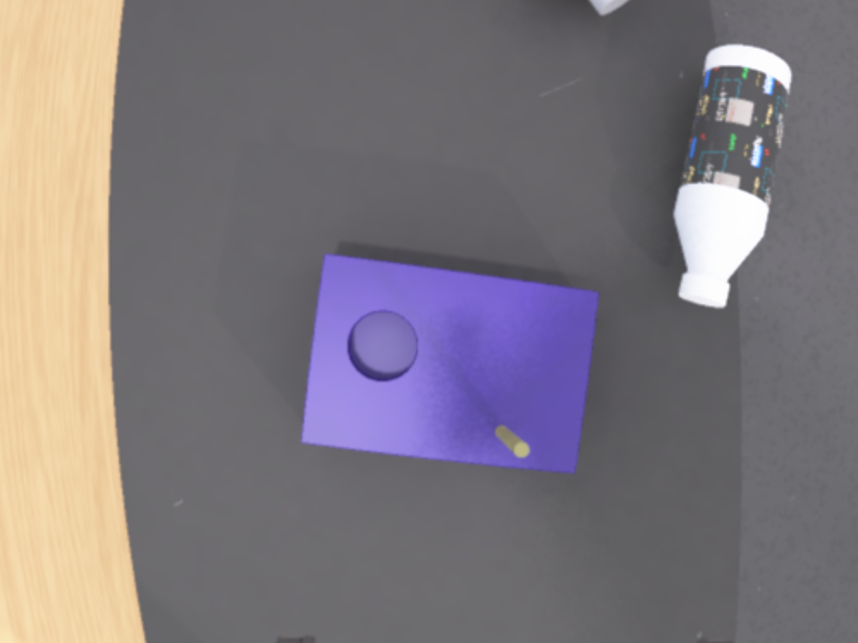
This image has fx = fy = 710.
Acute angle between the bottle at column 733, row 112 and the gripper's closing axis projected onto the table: 75°
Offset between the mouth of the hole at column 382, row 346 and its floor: 0.9 in
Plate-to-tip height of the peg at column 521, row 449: 2.5 in
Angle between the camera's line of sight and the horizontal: 87°
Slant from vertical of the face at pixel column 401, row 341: 90°
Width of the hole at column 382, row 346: 1.5 in
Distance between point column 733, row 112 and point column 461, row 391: 9.4 in
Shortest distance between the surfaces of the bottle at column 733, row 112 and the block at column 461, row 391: 2.3 in
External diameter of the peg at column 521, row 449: 0.3 in
